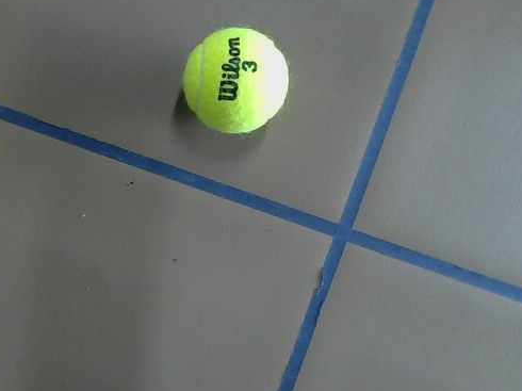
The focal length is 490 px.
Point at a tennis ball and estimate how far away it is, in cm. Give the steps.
Pixel: (234, 71)
Edges: (197, 114), (274, 46)
Apparent size = sqrt((274 - 197)**2 + (114 - 46)**2) = 103 px
Actual size ~ 6.4 cm
Depth = focal length * actual size / apparent size = 490 * 6.4 / 103 = 30.4 cm
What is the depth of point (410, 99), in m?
0.36
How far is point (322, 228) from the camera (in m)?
0.36
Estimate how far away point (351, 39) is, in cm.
35.8
